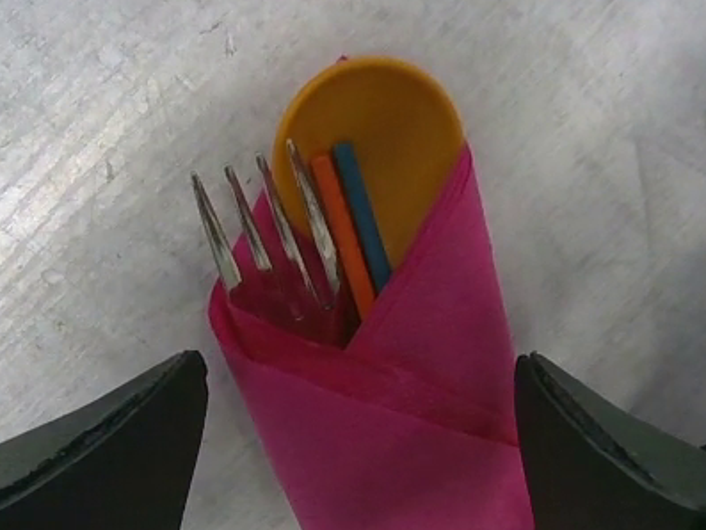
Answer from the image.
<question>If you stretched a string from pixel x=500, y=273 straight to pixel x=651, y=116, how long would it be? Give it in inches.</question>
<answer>2.1 inches</answer>
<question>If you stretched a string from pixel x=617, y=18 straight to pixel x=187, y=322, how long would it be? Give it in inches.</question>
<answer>4.9 inches</answer>
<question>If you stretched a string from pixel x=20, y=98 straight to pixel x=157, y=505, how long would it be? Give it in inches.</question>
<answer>3.4 inches</answer>
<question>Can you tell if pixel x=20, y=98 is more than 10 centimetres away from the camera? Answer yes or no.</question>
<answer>yes</answer>
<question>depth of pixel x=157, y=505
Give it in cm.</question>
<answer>12.0 centimetres</answer>
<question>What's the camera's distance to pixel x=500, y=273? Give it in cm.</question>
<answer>17.1 centimetres</answer>
